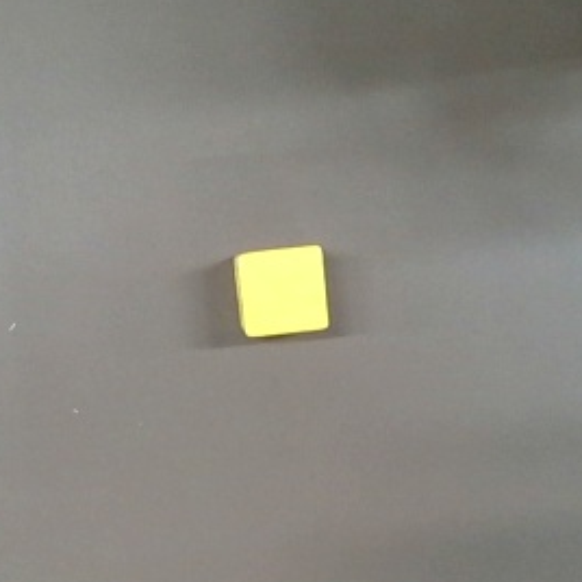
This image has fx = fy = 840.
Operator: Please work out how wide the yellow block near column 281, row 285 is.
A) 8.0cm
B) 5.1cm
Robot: B
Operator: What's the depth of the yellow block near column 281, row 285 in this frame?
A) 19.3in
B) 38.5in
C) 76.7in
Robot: A
